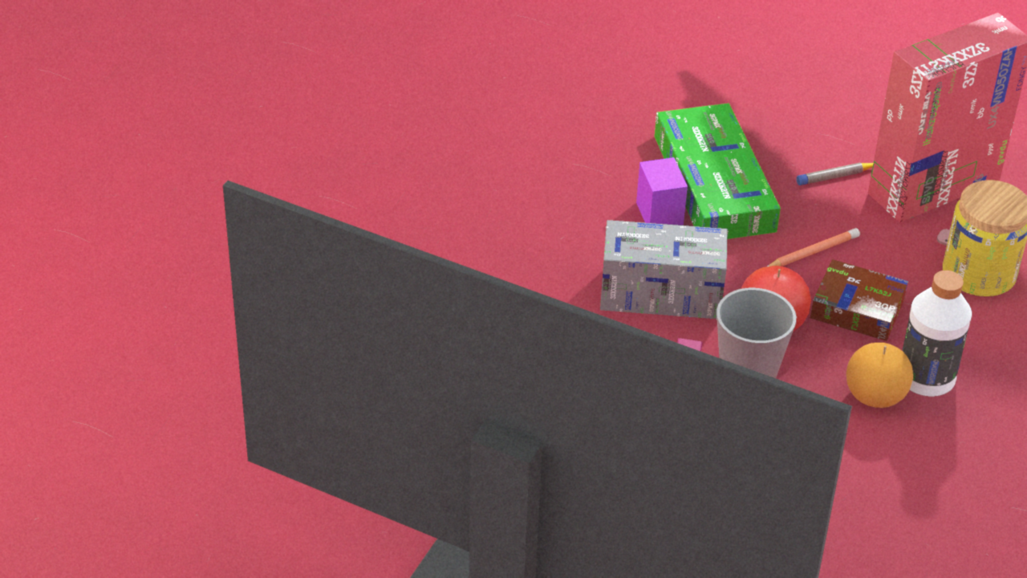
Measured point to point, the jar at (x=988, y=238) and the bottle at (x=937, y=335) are 17 centimeters apart.
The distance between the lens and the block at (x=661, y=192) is 236 centimeters.
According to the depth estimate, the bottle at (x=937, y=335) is 216 centimeters from the camera.
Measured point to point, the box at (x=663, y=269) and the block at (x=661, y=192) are 14 centimeters apart.
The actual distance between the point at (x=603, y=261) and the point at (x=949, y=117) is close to 43 centimeters.
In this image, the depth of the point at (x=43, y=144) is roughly 248 centimeters.
